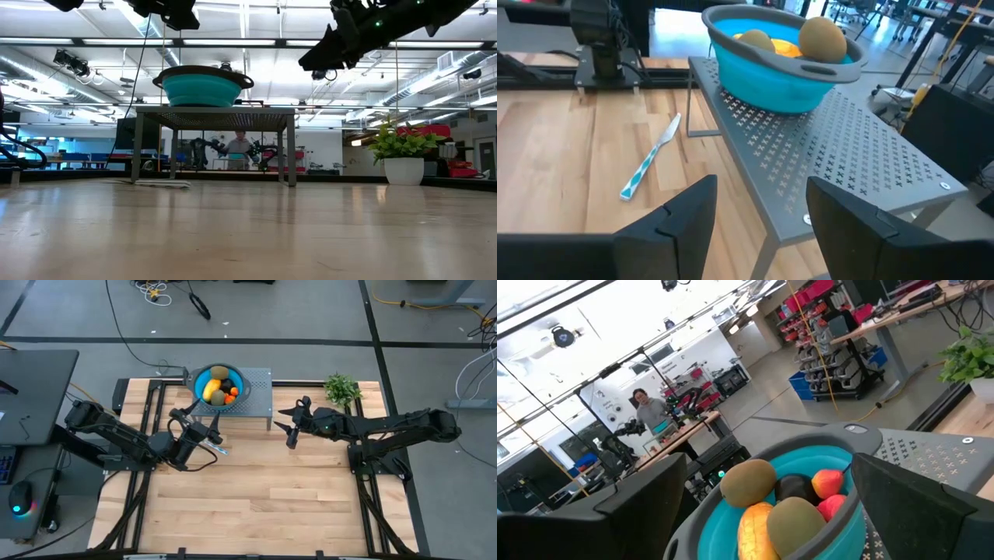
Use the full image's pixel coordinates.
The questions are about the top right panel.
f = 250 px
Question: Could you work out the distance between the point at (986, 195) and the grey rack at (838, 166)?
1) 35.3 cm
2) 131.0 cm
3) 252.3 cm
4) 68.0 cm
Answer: 3)

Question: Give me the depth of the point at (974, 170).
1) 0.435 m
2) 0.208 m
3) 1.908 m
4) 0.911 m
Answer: 3)

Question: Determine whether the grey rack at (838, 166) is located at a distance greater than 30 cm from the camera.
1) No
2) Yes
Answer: 1)

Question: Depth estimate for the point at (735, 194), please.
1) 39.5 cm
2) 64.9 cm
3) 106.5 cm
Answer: 1)

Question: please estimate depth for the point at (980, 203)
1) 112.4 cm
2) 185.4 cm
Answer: 2)

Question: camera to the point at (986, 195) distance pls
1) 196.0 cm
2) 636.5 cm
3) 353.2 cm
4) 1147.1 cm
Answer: 1)

